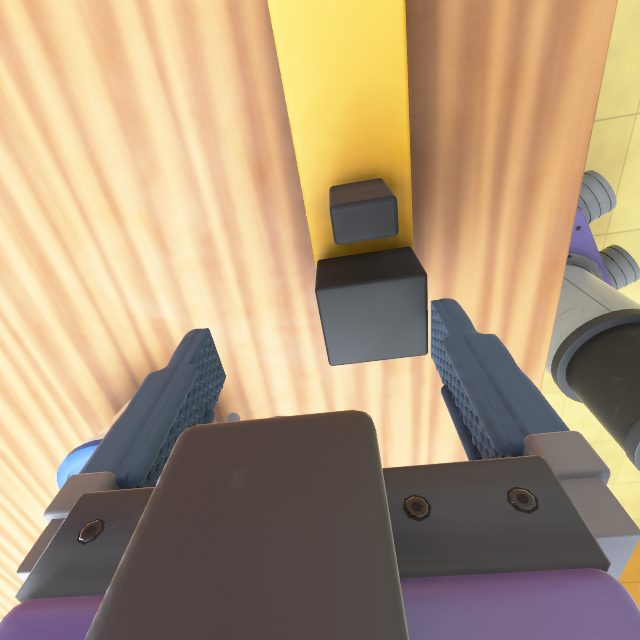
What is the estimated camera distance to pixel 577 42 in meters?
0.171

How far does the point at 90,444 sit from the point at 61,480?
4.2 cm

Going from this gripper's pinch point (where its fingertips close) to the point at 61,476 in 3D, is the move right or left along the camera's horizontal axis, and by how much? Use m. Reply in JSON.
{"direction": "left", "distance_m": 0.176}

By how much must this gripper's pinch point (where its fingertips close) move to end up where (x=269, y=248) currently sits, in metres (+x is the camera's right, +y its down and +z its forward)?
(-0.033, -0.055, 0.069)

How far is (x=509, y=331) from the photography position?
0.255 meters

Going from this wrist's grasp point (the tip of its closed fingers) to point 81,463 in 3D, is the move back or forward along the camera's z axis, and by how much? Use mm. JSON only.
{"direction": "forward", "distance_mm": 79}

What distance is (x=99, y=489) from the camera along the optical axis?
3.40 inches

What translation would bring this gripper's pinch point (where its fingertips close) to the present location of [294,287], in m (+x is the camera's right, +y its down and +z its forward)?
(-0.018, -0.031, 0.083)

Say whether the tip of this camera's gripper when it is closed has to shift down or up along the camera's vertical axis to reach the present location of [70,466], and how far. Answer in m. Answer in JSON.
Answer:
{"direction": "down", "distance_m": 0.088}

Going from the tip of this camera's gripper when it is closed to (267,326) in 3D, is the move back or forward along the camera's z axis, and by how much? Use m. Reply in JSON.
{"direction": "forward", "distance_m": 0.099}

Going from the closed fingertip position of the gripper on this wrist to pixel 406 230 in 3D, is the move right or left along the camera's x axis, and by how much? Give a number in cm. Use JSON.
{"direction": "right", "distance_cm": 4.3}

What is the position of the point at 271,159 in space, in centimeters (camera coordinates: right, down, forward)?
(-2.7, -9.0, 20.1)

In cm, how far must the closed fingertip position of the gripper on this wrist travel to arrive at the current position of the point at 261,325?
10.8

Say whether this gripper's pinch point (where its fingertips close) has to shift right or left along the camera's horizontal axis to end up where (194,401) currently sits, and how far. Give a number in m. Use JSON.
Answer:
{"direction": "left", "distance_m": 0.047}

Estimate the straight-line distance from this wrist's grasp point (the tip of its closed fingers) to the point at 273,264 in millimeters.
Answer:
93

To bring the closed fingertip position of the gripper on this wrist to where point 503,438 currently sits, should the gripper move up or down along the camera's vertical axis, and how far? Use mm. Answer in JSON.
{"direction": "down", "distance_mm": 19}

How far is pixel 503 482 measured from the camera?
64mm

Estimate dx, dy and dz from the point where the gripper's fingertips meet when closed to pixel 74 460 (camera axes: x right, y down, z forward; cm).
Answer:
(-16.1, 8.2, 7.5)
